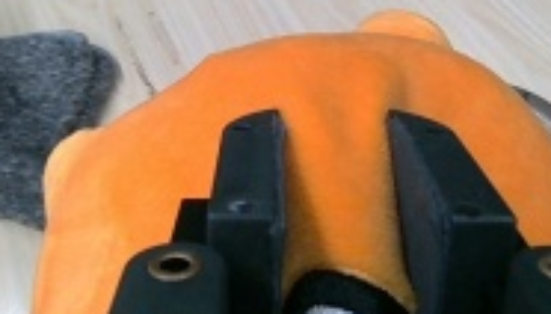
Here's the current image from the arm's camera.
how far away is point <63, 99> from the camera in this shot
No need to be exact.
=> 39 cm.
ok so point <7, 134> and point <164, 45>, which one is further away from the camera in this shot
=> Point <164, 45>.
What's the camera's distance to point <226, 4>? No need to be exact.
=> 46 cm.
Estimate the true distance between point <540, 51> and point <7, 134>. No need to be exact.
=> 34 cm.
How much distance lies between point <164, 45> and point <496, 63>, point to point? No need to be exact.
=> 22 cm.
